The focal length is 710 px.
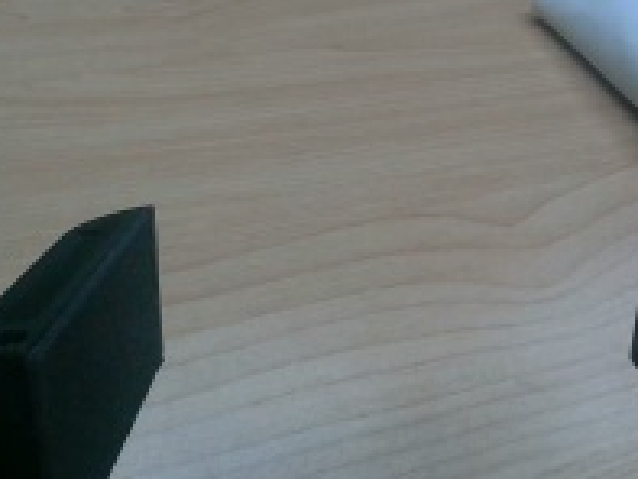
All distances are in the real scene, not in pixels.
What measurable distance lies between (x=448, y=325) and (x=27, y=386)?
5.39 inches

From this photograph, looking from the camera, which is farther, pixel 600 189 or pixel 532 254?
pixel 600 189

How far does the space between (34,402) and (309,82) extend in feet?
0.695

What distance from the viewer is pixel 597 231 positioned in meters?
0.215

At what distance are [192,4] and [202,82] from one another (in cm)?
5.9

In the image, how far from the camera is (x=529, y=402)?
173 mm

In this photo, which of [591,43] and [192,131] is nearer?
[192,131]

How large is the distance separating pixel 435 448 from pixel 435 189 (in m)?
0.089

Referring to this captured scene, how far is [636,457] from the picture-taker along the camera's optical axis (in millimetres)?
165

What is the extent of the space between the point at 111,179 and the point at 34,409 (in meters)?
0.163

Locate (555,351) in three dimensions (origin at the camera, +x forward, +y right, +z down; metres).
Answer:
(0.184, 0.062, 0.029)

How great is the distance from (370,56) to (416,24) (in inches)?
1.35

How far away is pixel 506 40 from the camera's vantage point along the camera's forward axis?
0.292 meters

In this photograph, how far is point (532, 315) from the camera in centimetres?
19.2

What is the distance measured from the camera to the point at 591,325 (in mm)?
190

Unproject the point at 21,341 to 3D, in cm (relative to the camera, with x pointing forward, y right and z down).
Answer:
(6.9, -2.9, 1.0)

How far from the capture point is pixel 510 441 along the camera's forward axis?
0.166 m

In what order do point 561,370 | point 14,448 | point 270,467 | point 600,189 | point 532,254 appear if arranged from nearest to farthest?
point 14,448 → point 270,467 → point 561,370 → point 532,254 → point 600,189

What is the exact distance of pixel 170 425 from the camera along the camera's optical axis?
16.6cm

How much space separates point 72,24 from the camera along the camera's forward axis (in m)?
0.286

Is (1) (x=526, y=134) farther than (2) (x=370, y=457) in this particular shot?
Yes

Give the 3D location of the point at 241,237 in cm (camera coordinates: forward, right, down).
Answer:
(20.7, -2.3, -0.1)

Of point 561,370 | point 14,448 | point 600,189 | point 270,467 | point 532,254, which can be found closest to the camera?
point 14,448
